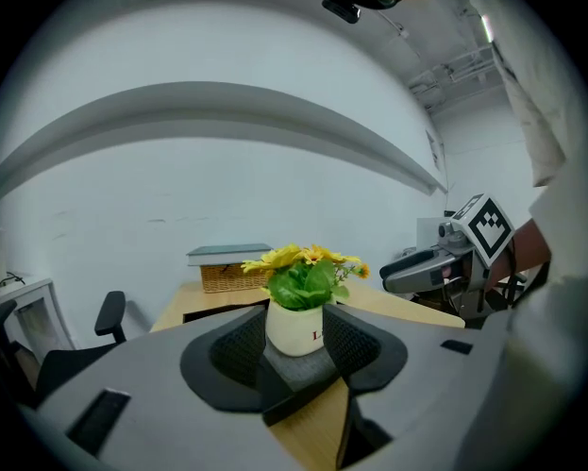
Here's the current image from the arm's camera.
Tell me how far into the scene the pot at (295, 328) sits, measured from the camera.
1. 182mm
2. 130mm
1
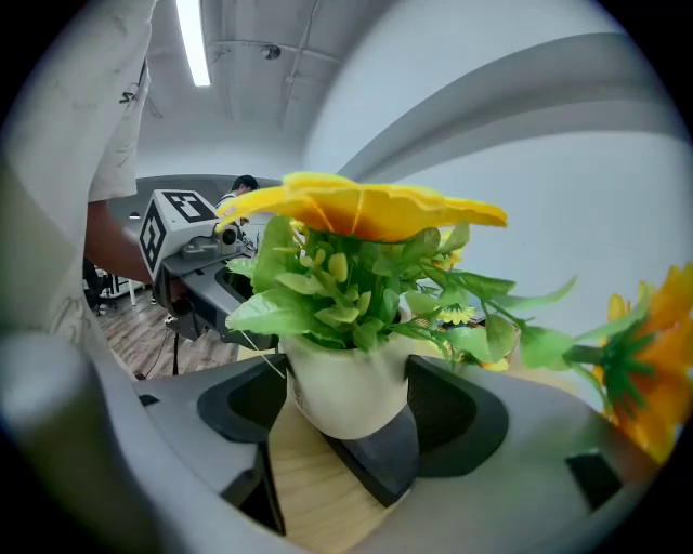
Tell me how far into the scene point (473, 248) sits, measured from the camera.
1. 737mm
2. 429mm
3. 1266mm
2
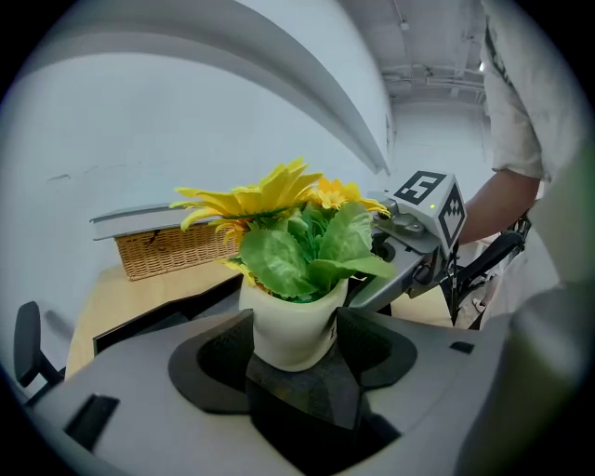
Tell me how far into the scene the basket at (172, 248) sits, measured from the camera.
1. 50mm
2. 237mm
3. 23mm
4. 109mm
2
